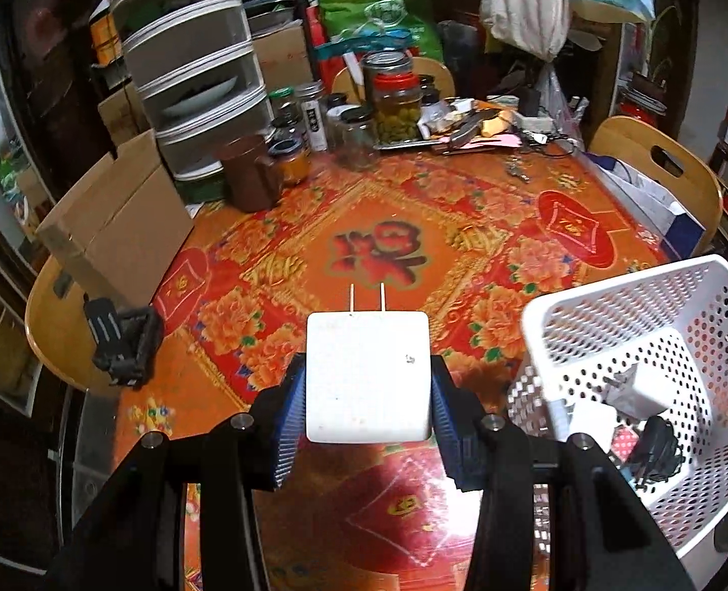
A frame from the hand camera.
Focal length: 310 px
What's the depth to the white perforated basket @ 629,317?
21.6 centimetres
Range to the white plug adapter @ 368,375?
11.1 centimetres
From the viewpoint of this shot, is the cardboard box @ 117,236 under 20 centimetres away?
no
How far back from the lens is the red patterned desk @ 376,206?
46.5 centimetres
